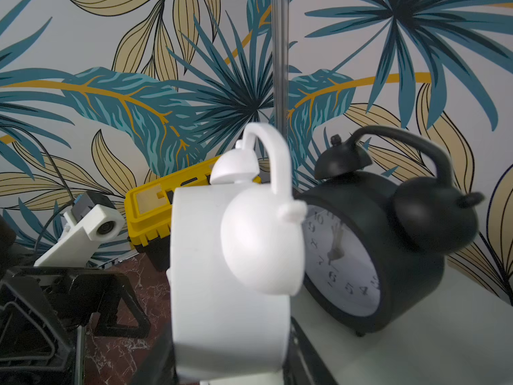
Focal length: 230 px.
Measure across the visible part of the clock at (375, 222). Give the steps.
Physical size ≈ 11.9 cm
Edge pixels: (316, 300), (435, 145)
Size in pixels = √((435 − 316)² + (300 − 145)²) = 195 px
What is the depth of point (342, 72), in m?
0.526
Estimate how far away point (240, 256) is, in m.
0.074
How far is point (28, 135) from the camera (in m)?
0.501
